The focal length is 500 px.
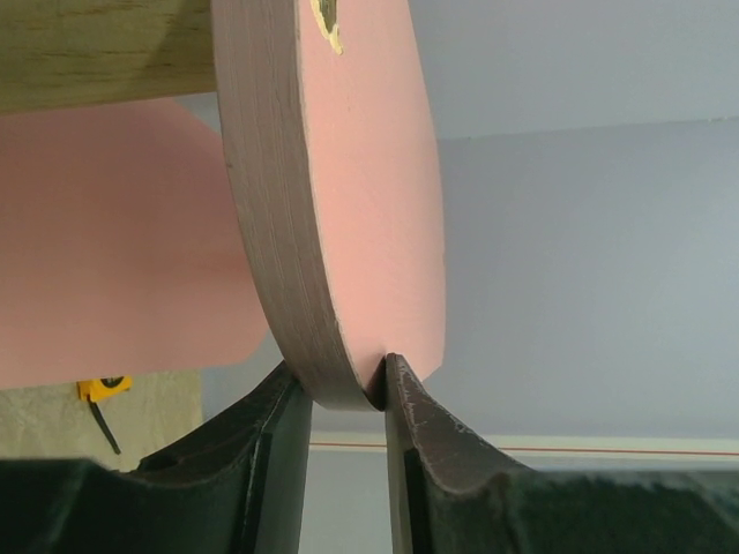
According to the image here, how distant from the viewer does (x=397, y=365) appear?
126 mm

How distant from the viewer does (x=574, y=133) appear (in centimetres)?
62.3

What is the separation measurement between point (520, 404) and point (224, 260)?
1.411 feet

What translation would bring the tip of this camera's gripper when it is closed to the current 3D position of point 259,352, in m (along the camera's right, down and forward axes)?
(-0.151, 0.083, 0.565)

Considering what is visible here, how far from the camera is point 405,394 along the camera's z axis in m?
0.10

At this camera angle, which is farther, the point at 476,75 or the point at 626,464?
the point at 626,464

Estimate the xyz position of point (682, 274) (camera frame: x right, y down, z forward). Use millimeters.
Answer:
(379, -3, 594)

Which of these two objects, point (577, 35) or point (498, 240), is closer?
point (577, 35)

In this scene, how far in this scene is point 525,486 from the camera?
1.26 inches

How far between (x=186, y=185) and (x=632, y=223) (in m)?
0.52

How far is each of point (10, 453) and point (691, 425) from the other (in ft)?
2.33

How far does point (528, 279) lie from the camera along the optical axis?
63.3 cm

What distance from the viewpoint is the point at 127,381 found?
0.53 m

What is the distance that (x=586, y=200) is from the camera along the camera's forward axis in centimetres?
61.9

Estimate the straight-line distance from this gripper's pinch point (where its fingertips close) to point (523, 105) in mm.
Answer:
507

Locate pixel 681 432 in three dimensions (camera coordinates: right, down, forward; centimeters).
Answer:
(37.4, 18.6, 58.8)

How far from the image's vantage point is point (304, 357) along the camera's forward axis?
0.10 metres

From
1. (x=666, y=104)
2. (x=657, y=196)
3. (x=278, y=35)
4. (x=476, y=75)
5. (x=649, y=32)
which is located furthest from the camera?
(x=657, y=196)

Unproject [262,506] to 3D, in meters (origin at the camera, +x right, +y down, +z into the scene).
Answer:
(-0.016, 0.034, 0.075)

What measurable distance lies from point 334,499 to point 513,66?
1.950 ft

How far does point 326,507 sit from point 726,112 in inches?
28.48

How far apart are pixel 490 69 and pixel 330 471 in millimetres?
549

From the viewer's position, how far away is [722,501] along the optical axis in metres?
0.03

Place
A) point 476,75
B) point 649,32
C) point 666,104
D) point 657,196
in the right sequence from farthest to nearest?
point 657,196, point 666,104, point 476,75, point 649,32

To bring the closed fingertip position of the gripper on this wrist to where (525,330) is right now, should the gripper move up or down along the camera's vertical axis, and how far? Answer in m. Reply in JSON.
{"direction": "down", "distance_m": 0.043}

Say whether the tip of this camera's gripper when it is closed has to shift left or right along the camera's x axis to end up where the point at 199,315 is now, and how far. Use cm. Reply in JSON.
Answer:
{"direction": "left", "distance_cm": 11.7}

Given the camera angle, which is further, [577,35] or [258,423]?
[577,35]
